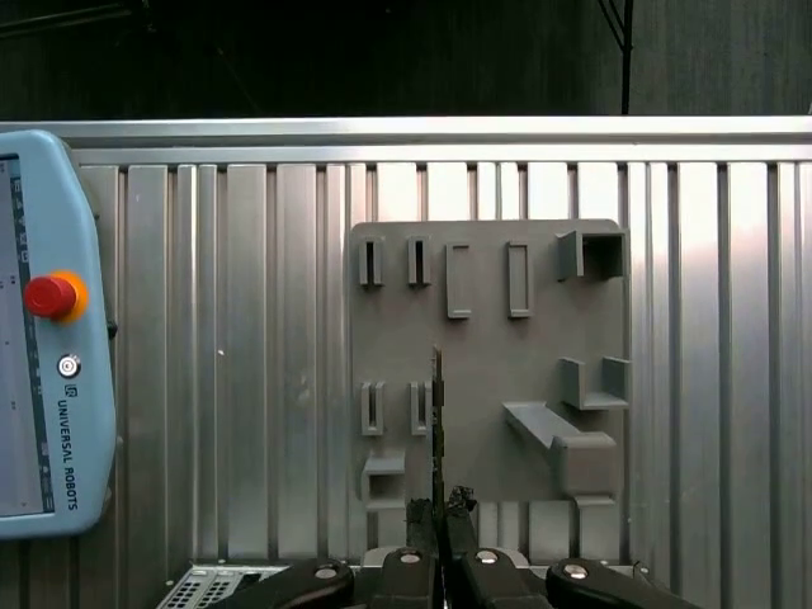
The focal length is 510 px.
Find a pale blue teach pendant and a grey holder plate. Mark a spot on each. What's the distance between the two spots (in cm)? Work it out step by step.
Pale blue teach pendant: at (46, 343), depth ≈ 35.4 cm
Grey holder plate: at (490, 368), depth ≈ 38.6 cm
Offset across the image ≈ 32.1 cm
Depth offset = 38.6 - 35.4 = 3.2 cm
Total distance = sqrt(offset across the image^2 + depth offset^2) = sqrt(32.1^2 + 3.2^2) = 32.3 cm
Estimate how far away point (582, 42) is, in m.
1.20
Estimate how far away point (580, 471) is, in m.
0.25
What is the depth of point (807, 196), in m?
0.39
